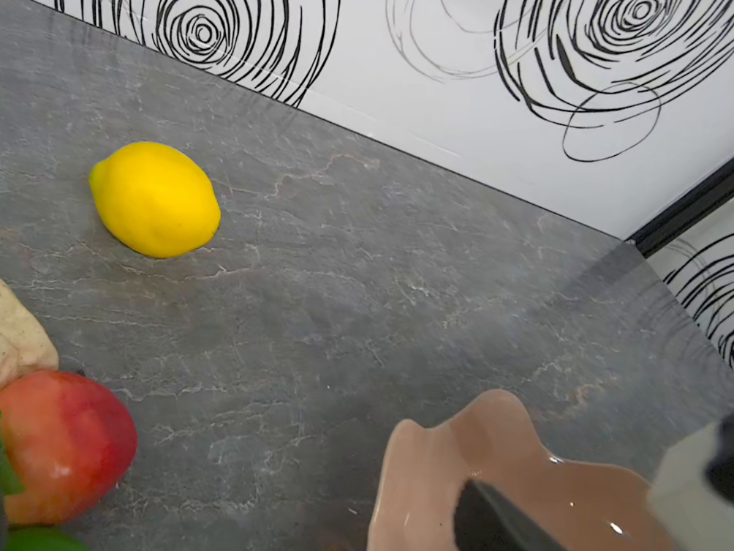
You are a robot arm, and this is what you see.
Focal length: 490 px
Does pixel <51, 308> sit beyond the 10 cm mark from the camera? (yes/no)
Yes.
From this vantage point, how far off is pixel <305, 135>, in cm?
53.9 cm.
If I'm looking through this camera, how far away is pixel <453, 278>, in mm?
529 mm.
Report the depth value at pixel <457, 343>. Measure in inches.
18.3 in.
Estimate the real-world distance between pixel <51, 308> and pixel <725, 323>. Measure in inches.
35.0 in.
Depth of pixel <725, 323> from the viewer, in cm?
85.2 cm.
